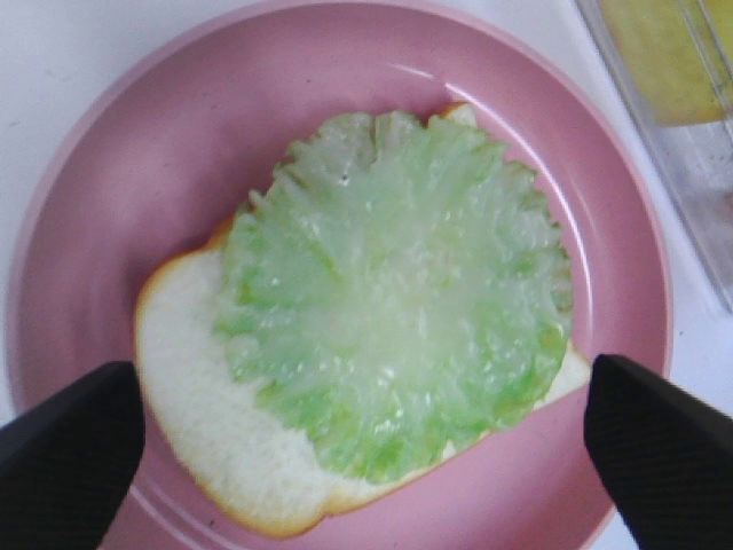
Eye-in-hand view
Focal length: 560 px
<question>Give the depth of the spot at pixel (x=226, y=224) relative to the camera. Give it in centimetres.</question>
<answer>about 16.8 centimetres</answer>
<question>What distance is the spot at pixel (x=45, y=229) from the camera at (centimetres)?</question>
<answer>about 15.8 centimetres</answer>
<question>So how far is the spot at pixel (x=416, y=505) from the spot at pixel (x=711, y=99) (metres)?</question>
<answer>about 0.174 metres</answer>
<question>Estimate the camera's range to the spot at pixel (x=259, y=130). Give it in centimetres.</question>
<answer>about 18.7 centimetres</answer>
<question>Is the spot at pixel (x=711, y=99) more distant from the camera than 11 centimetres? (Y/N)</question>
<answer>Y</answer>
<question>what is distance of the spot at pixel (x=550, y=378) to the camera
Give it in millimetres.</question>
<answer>about 194 millimetres</answer>
